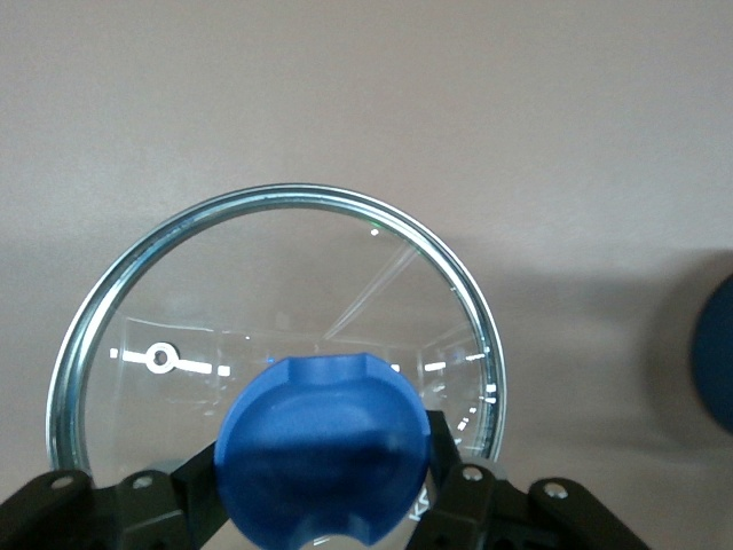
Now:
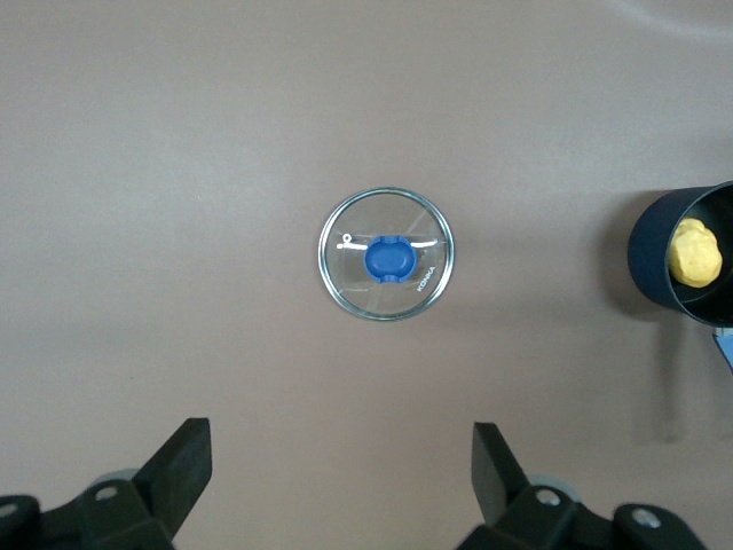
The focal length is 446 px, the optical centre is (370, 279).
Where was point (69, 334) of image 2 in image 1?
out of view
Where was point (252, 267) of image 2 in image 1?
[49, 318]
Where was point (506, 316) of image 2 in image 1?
hidden
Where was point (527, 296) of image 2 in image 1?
[524, 405]
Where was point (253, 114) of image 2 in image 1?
[74, 50]
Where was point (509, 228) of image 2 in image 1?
[502, 290]
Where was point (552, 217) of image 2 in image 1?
[574, 277]
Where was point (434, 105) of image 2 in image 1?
[392, 73]
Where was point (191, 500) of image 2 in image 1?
on the gripper
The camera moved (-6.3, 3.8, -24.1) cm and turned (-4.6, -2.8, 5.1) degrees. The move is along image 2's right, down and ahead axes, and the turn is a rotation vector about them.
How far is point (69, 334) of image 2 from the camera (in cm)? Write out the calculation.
In image 1: out of view, so can't triangulate
Estimated depth ≈ 57.9 cm
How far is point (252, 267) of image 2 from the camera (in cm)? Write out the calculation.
In image 1: (49, 318)
Lens distortion: small
Corrected for the turn = (49, 318) rotated by (4.6, 2.8, -5.1) degrees = (86, 308)
Parallax in x = 86 - 252 = -166 px
Pixels from centre = 86 - 370 = -284 px
Depth = (focal length × move right - pixels from centre × move ahead) / parallax = (446 × (-6.3) - (-284) × (-24.1)) / (-166) = (-2809.8 - 6844.4) / (-166) = -9654.2 / (-166) = 58.2 cm
